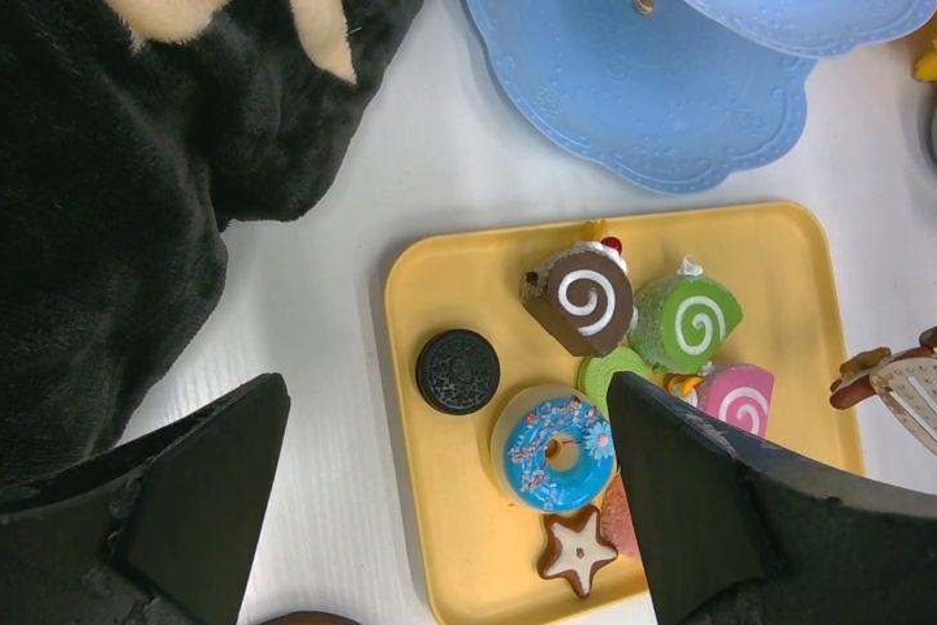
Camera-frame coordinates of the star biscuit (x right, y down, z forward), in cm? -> (6.9, 13.4, 31.6)
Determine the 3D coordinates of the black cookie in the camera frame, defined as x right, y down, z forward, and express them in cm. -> (0.3, 3.1, 30.2)
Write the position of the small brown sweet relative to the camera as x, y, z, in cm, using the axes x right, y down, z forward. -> (21.9, 3.1, 29.9)
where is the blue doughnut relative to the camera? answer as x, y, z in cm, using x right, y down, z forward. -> (5.3, 7.2, 30.3)
